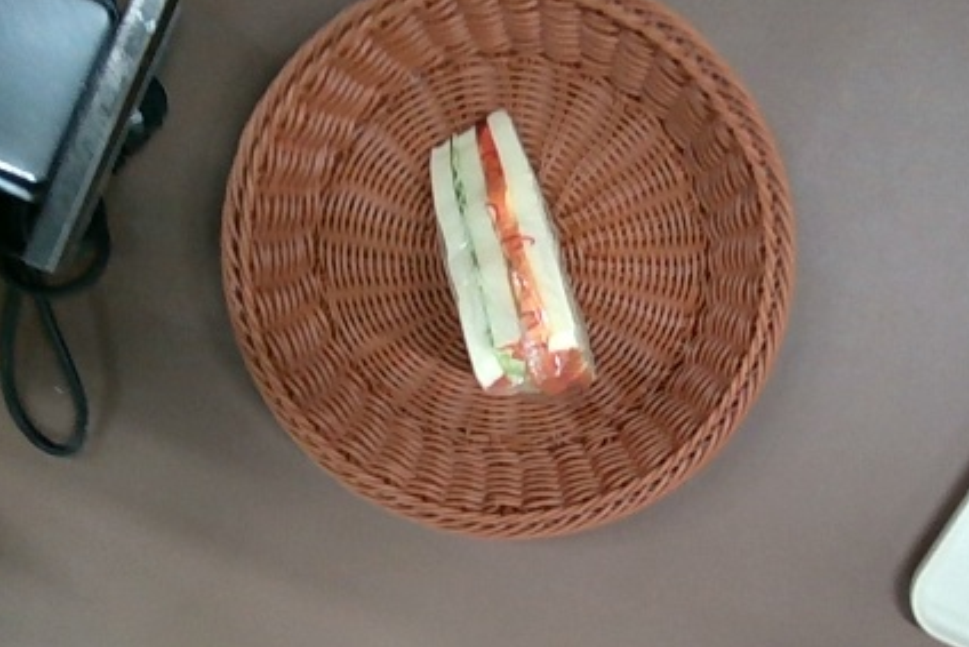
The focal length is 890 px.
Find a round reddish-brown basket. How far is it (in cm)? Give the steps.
Position in the image: (650, 145)
Edge pixels: (222, 249), (794, 249)
Size in the image = 794 − 222 = 572 px
Actual size ≈ 29.2 cm
Depth = focal length × actual size ÷ size in the image = 890 × 29.2 ÷ 572 = 45.4 cm
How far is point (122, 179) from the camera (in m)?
0.50
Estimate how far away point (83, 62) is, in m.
0.44
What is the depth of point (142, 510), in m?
0.56
